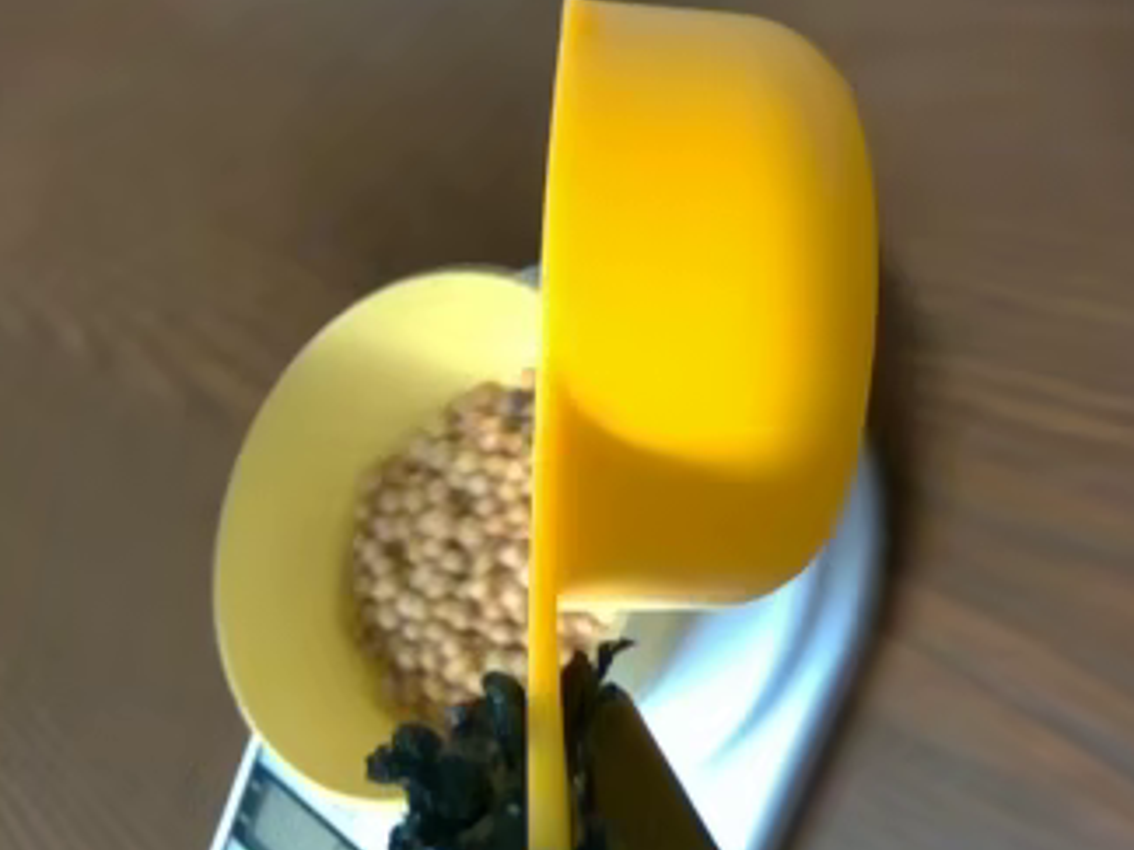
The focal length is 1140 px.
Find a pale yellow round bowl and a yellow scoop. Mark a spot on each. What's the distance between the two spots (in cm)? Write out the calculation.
Pale yellow round bowl: pixel (439, 334), depth: about 28.2 cm
Yellow scoop: pixel (712, 222), depth: about 9.9 cm
Gap across the image: about 3.5 cm
Depth gap = 28.2 - 9.9 = 18.3 cm
Distance = sqrt(gap across the image^2 + depth gap^2) = sqrt(3.5^2 + 18.3^2) = 18.6 cm
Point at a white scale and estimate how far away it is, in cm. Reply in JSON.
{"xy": [743, 694], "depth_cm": 24.5}
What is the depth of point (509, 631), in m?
0.267
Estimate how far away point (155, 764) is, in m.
0.391
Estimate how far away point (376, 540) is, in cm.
30.1
